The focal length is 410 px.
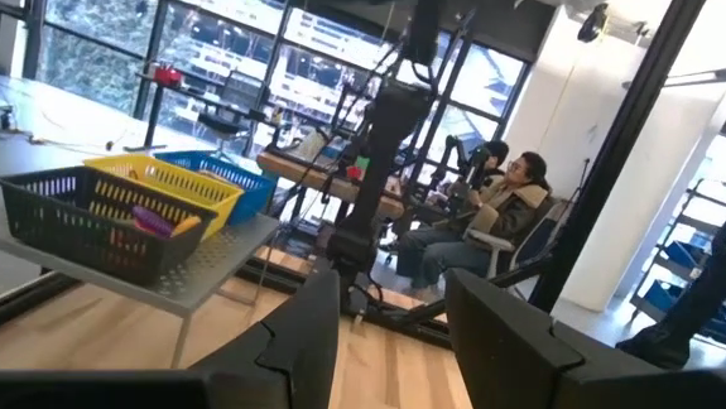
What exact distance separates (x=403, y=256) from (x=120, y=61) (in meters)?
3.619

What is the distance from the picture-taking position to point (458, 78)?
14.013 ft

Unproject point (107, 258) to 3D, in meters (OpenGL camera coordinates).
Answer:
(-0.218, -0.046, -0.344)

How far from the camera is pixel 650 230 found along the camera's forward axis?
379.9 cm

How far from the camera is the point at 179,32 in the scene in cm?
415.6

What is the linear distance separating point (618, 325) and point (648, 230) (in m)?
0.921

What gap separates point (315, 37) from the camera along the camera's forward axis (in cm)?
417.3

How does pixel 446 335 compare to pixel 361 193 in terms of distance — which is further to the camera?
pixel 446 335

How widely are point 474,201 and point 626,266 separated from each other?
228.8cm

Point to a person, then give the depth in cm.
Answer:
(509, 200), 250.9 cm

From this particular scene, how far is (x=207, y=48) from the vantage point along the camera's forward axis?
4188 mm

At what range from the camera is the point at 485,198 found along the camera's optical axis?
2621 millimetres

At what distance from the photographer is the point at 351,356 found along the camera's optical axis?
0.641m

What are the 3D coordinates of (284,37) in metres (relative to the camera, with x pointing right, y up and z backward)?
(-0.791, 1.687, -4.159)

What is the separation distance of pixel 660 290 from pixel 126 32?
18.811 ft

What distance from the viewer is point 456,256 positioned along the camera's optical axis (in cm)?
249.5

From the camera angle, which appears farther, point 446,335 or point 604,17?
point 604,17

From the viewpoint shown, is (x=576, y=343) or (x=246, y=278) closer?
(x=576, y=343)
